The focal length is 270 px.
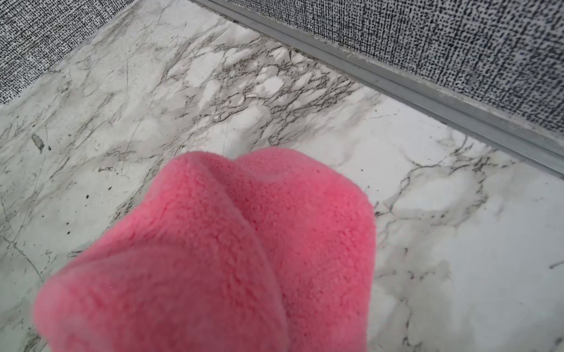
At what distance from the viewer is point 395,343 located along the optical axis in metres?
0.169

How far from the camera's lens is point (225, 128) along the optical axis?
264 mm

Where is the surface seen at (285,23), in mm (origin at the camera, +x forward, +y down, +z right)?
(391, -213, 3)

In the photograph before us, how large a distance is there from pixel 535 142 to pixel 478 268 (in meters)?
0.136

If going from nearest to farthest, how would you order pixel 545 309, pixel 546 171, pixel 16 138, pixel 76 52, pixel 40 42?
pixel 545 309 → pixel 546 171 → pixel 16 138 → pixel 40 42 → pixel 76 52

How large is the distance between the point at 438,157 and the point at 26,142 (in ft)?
1.577

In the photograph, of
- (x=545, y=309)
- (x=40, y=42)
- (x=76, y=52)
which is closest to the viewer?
(x=545, y=309)

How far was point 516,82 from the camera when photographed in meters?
0.255

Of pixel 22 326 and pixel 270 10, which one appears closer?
pixel 22 326

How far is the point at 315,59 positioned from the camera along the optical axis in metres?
0.290

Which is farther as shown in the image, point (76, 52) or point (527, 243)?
point (76, 52)

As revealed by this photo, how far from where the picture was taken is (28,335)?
20.2 centimetres

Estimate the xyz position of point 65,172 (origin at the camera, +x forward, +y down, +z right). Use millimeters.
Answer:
(277, -4, -255)

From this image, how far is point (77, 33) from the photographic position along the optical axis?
38.9 cm

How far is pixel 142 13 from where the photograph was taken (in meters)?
0.408

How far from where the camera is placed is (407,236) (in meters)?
0.194

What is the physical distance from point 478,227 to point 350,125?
0.108 meters

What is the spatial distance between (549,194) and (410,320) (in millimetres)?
114

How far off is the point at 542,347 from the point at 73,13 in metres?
0.608

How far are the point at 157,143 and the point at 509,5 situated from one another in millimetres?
319

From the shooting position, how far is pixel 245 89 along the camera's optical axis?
11.14 inches

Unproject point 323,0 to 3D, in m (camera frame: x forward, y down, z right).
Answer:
(0.322, -0.198, 0.047)
